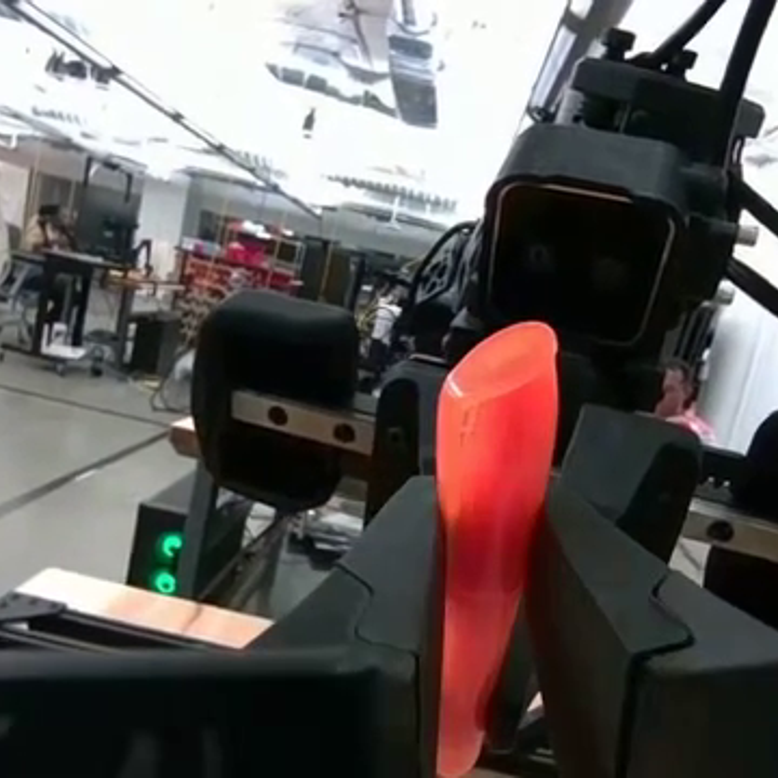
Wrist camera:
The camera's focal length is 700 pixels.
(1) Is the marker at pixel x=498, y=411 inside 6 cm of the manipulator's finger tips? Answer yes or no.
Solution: Yes.
